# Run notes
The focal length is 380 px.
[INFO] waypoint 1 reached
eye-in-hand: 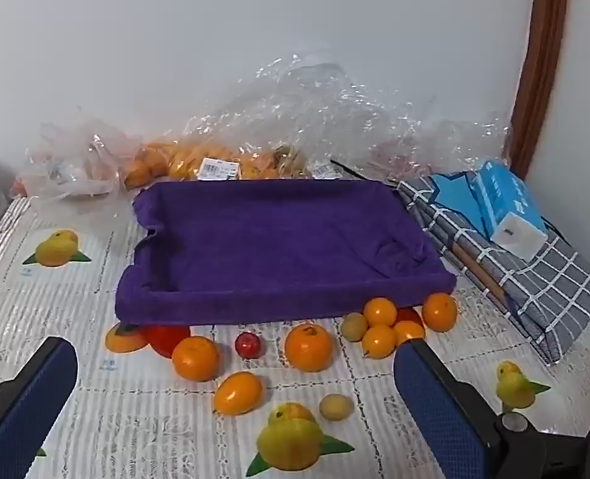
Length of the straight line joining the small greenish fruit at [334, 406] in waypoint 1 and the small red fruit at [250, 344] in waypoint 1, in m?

0.094

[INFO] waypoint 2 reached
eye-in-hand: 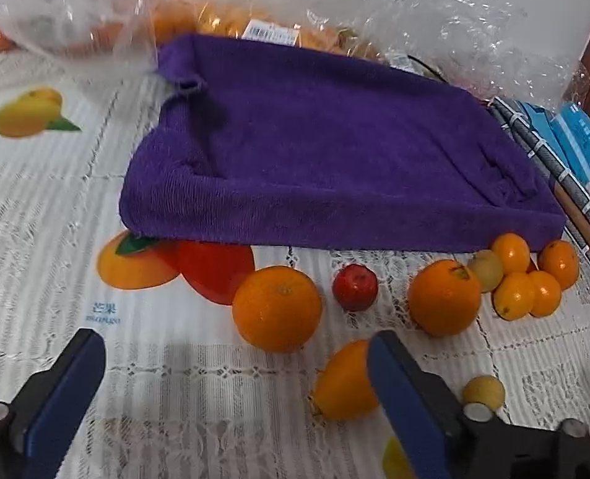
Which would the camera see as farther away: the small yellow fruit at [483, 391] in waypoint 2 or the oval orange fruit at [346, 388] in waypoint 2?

small yellow fruit

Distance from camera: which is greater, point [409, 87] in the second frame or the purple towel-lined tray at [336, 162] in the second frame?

point [409, 87] in the second frame

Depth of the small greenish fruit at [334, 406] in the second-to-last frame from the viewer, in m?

0.289

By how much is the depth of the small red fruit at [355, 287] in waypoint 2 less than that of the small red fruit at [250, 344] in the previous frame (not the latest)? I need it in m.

0.134

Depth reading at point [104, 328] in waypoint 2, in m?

0.156

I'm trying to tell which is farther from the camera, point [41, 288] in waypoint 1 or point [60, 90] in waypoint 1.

point [60, 90] in waypoint 1

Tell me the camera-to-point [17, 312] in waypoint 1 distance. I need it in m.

0.316

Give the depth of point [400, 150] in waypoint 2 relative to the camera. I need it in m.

0.319

